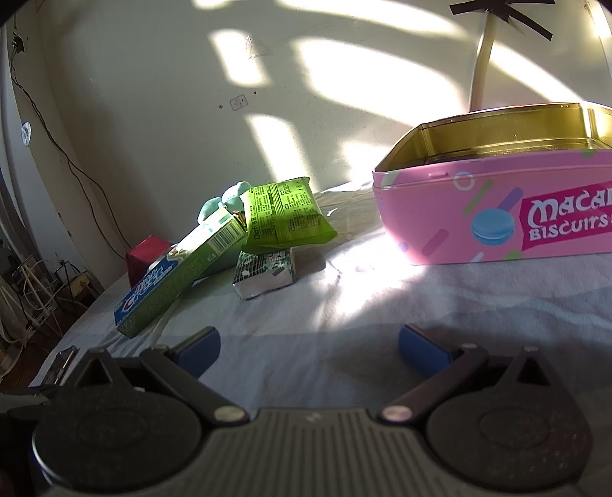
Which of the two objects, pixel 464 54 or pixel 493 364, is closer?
pixel 493 364

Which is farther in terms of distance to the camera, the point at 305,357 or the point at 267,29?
the point at 267,29

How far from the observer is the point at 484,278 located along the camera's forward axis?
15.9 cm

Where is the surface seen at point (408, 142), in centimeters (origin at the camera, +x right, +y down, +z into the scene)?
(11.7, -14.9, 31.4)

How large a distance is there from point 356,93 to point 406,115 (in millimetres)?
91

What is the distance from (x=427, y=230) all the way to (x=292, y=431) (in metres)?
0.16

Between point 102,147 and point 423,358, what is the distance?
0.86 m

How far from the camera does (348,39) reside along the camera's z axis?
35.7 centimetres

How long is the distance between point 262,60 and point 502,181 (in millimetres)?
458

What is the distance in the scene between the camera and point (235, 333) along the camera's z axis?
8.73 inches

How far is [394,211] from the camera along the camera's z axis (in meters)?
0.18

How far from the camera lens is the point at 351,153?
475 mm

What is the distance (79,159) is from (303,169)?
720mm

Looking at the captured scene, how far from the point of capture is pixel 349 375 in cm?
14.6

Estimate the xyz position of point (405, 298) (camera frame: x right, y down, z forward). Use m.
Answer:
(0.060, 0.023, 0.178)

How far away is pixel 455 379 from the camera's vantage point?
69mm

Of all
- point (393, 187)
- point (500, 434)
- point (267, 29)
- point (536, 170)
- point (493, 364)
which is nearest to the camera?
point (500, 434)

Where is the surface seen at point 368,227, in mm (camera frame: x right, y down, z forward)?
(57, -37, 291)

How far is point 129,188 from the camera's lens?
63.0cm

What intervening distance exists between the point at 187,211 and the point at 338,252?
495 mm

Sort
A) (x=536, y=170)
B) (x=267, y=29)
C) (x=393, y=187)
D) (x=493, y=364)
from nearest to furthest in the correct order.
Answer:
(x=493, y=364) < (x=536, y=170) < (x=393, y=187) < (x=267, y=29)

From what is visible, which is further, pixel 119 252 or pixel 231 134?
pixel 119 252

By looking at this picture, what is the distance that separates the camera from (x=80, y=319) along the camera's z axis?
0.47 m
